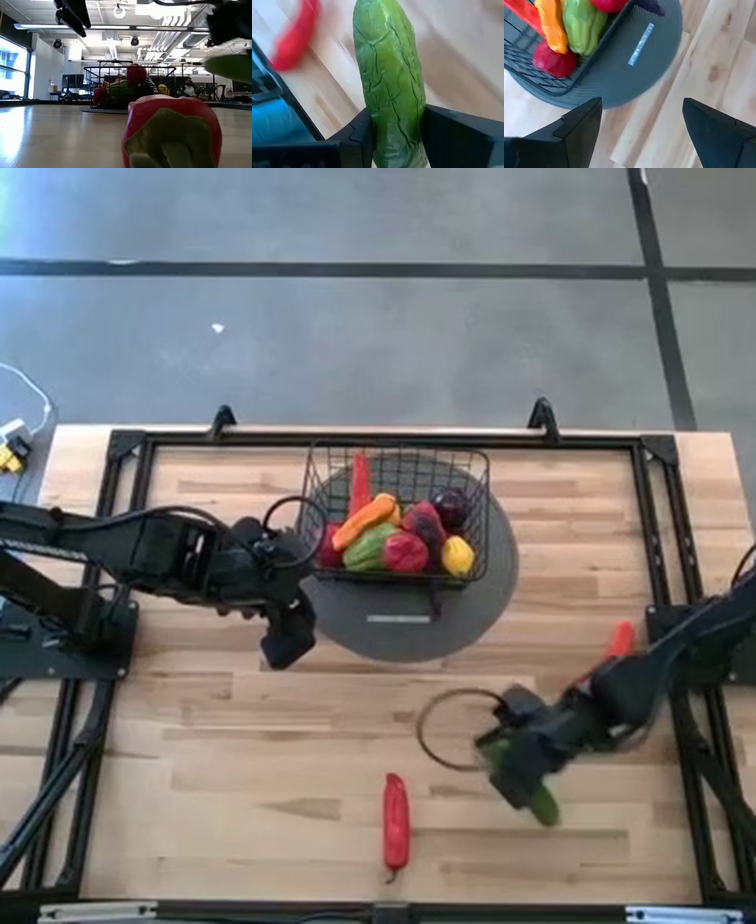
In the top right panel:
If you want to line up with the basket at (527, 59), is it a left or a right move? Reply in plain English.
Left.

Measured only along the gripper's pointing direction, how far away from the fingertips is the basket at (527, 59)? Reply in plain English.
The basket at (527, 59): 210 millimeters.

